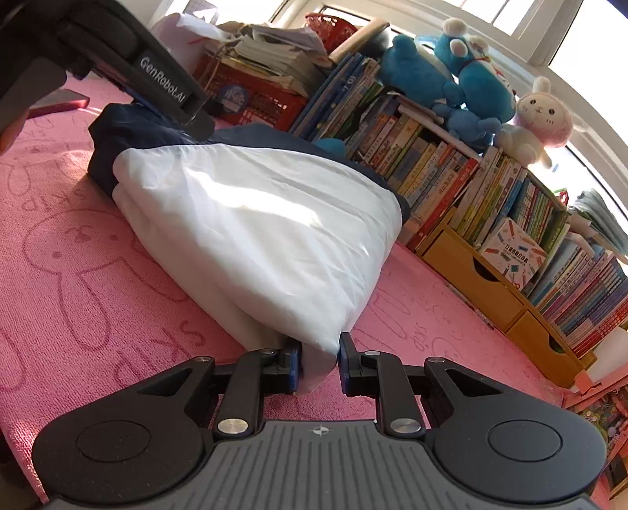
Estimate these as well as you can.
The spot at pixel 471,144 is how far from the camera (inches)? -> It's 20.3 inches away.
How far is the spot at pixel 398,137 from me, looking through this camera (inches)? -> Its depth is about 21.3 inches.
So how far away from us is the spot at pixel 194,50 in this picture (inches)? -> Close to 22.0 inches.
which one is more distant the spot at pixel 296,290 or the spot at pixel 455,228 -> I think the spot at pixel 455,228.
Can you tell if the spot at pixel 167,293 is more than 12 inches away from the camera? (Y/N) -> N
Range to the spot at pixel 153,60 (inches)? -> Around 3.1 inches.
